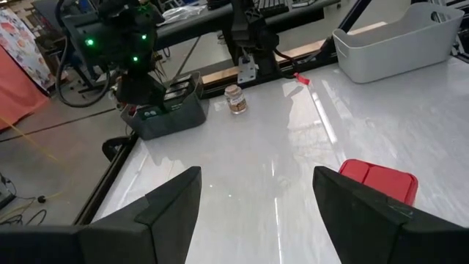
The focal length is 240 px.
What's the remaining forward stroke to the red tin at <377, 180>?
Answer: 10cm
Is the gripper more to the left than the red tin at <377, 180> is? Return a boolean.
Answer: True
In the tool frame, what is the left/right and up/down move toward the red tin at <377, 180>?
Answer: 12cm right / 6cm down
